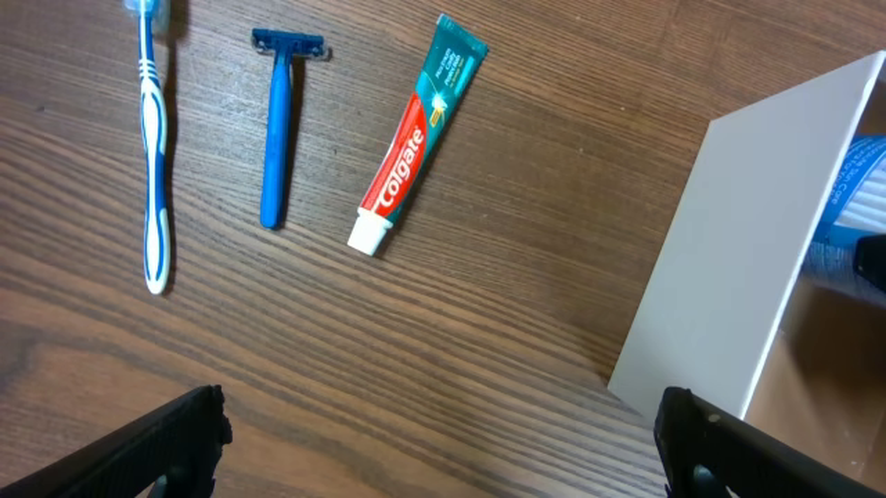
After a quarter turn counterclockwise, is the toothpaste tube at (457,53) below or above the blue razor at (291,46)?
above
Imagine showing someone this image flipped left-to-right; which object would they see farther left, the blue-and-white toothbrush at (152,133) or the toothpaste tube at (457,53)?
the toothpaste tube
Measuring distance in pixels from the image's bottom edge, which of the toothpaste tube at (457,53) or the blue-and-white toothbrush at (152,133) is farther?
the toothpaste tube
